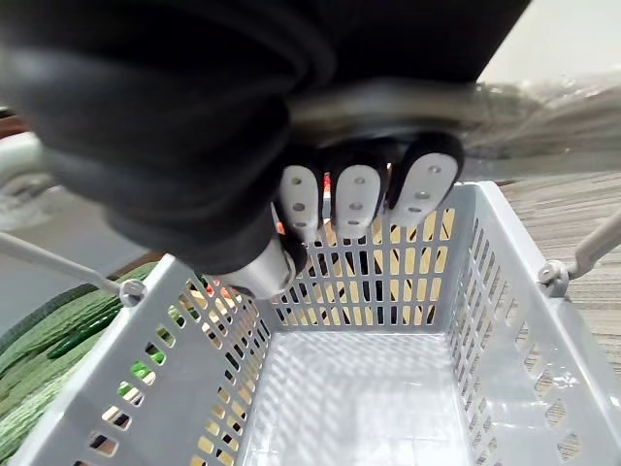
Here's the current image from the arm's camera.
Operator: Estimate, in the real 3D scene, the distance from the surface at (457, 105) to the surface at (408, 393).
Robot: Somewhere around 31.6 cm.
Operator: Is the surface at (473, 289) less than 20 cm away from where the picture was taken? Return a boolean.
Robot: false
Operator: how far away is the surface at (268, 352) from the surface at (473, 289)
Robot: Roughly 24.6 cm in a straight line.
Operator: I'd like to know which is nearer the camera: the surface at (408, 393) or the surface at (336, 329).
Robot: The surface at (408, 393) is closest.
